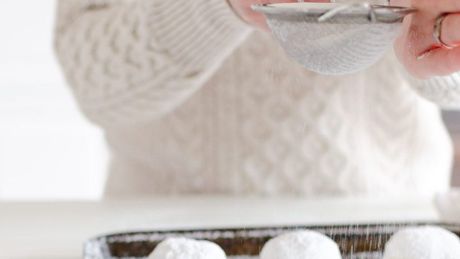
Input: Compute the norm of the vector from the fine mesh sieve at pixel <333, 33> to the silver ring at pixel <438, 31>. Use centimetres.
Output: 5.5 cm.
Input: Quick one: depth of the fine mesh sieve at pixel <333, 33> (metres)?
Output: 0.485 m.
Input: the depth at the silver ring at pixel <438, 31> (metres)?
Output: 0.501 m.
